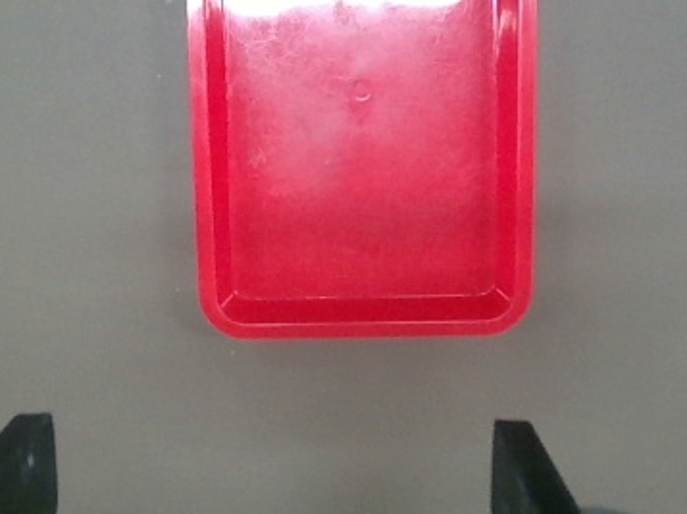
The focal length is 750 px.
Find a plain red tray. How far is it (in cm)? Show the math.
Position in the image: (360, 37)
Endpoints: (194, 124), (532, 118)
Apparent span = √((532 − 194)² + (124 − 118)²) = 338 px
True span ≈ 26.0 cm
Depth = focal length × true span ÷ apparent span = 750 × 26.0 ÷ 338 = 57.7 cm
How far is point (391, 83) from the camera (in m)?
0.597
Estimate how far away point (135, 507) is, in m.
0.650
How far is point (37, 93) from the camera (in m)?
0.604
